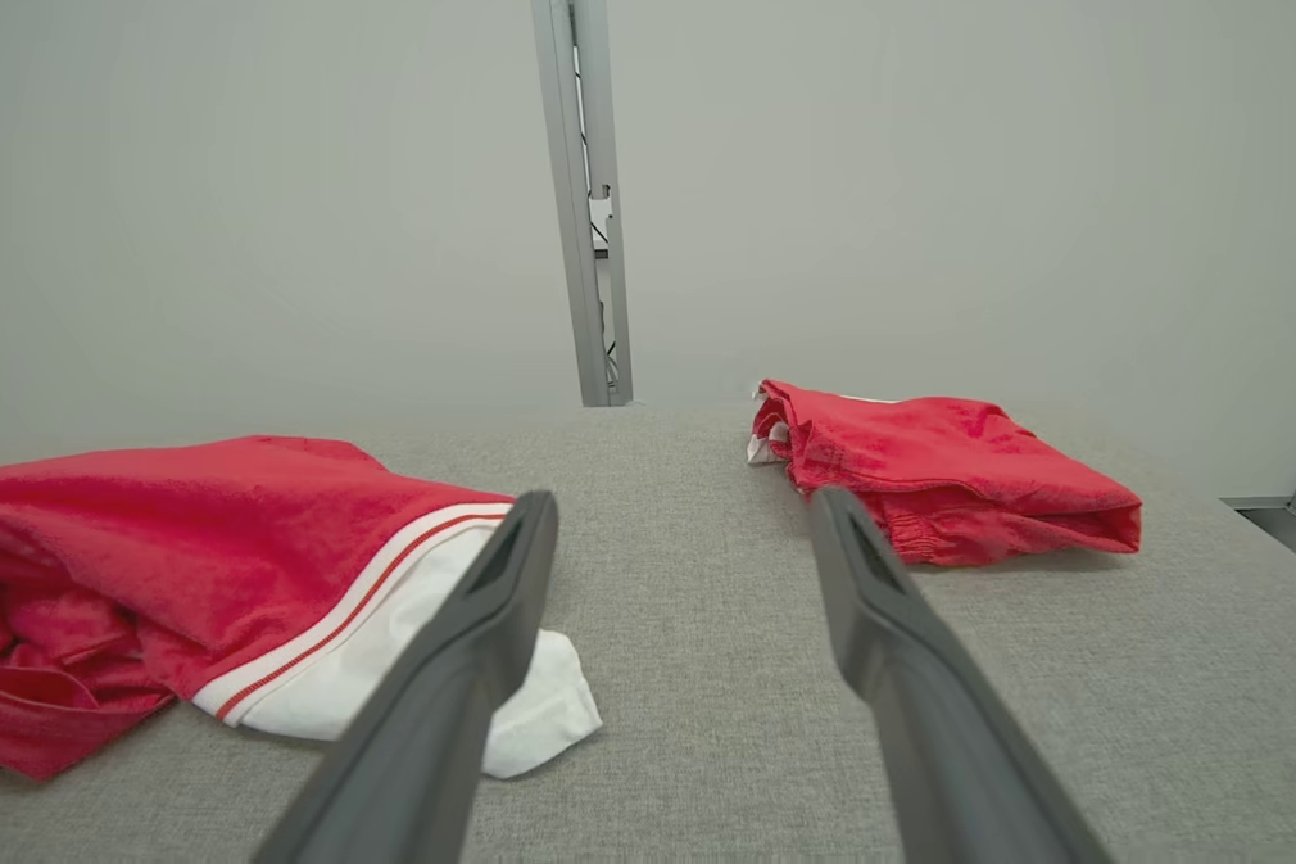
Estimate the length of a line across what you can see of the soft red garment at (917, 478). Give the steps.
Physical size: about 16.4 cm
Edges: (788, 466), (1139, 500)
Apparent size = sqrt((1139 - 788)^2 + (500 - 466)^2) = 353 px
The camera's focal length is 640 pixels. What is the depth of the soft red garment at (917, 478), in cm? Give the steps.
Distance from the camera = focal length * physical size / apparent size = 640 * 16.4 / 353 = 29.7 cm
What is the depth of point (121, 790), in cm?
21.3
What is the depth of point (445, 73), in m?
0.663
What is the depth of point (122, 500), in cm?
25.2
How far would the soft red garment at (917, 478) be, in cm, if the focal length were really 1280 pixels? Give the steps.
Distance from the camera = focal length * physical size / apparent size = 1280 * 16.4 / 353 = 59.5 cm
